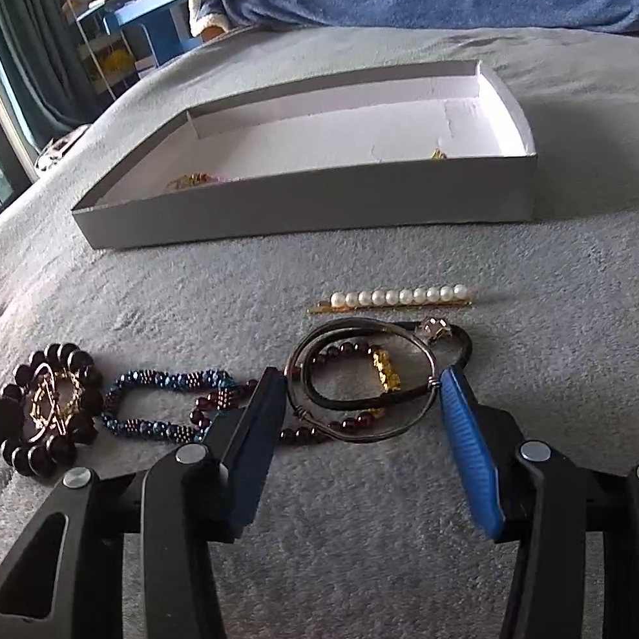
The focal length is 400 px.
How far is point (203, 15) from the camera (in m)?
0.80
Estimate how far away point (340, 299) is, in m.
0.17
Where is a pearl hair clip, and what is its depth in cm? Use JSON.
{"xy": [437, 296], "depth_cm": 15.7}
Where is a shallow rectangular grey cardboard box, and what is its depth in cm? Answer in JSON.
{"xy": [125, 211], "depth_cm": 21.0}
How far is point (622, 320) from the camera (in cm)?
13.4
